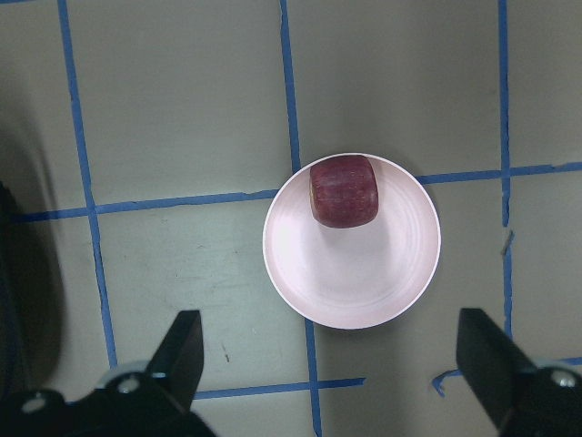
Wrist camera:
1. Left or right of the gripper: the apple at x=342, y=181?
Right
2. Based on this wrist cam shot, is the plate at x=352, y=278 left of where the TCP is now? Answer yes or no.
No
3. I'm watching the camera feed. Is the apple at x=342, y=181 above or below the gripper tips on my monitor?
Above
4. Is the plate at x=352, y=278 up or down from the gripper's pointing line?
Down
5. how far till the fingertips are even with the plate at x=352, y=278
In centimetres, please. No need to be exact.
33 cm
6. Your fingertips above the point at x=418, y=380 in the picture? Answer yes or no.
Yes
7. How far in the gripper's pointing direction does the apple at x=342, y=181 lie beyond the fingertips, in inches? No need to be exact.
10 in
